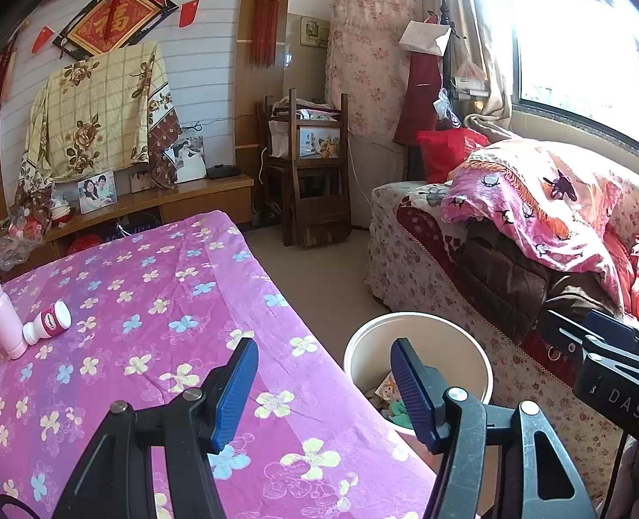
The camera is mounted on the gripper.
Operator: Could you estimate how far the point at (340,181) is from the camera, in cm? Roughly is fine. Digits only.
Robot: 153
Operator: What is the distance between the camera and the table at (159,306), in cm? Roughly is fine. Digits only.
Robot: 36
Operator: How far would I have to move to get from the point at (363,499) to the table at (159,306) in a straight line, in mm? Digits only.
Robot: 382
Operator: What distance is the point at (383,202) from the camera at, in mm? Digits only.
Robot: 874
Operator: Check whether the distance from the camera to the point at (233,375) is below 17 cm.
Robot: Yes.
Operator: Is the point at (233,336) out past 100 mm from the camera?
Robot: Yes.
